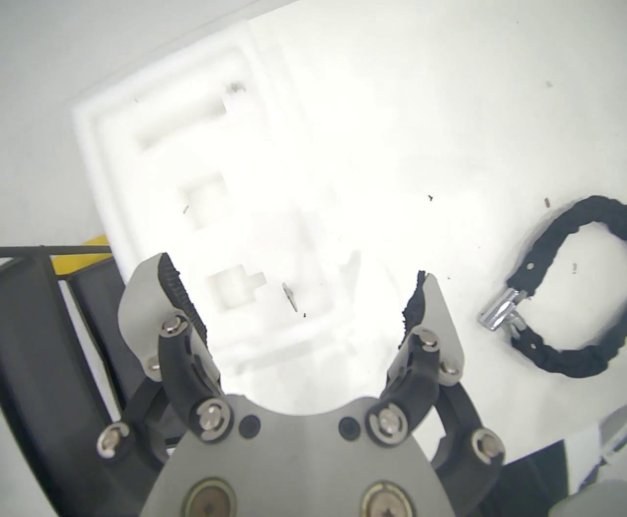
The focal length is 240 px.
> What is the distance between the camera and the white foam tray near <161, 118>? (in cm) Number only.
21.5
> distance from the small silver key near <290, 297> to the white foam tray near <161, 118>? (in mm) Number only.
210
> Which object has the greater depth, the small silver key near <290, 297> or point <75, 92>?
point <75, 92>
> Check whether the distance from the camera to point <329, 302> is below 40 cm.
Yes
